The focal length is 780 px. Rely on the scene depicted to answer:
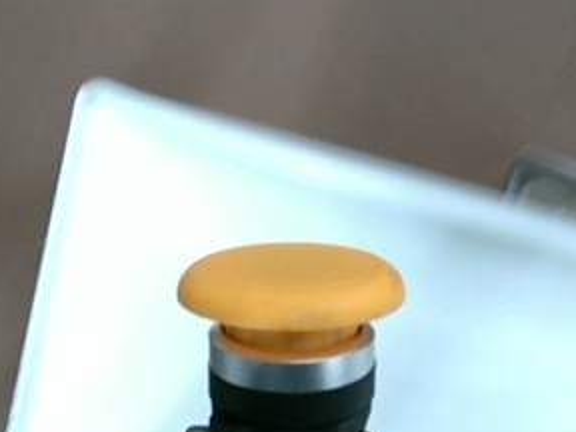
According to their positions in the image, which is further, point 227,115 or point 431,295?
point 227,115

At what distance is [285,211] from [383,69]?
218 mm

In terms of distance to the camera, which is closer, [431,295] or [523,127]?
[431,295]

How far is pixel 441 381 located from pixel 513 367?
1.09 inches

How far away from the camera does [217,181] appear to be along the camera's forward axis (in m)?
0.277

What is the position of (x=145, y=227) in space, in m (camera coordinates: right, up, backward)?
(-0.051, -0.004, -0.282)

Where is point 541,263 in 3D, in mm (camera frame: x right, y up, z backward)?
(92, -17, -275)

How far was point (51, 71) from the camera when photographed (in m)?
0.478

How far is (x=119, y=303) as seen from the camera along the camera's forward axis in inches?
11.38

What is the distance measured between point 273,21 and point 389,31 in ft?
0.228

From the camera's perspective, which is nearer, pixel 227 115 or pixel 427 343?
pixel 427 343

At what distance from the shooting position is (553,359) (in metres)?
0.283

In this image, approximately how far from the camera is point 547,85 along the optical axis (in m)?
0.465

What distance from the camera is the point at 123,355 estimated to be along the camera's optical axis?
0.963 feet

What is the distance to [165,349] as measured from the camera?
292mm

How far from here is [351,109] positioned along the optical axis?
475 mm

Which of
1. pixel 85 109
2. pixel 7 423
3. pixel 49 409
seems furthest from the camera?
pixel 7 423

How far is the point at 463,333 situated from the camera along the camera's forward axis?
28.3cm

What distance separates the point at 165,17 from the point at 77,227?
22.1 centimetres

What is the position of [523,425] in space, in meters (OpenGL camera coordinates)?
(0.090, -0.080, -0.289)

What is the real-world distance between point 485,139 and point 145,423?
28.0 centimetres

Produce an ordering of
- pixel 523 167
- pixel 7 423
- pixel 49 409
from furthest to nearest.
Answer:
pixel 7 423, pixel 523 167, pixel 49 409

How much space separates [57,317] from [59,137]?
221 mm
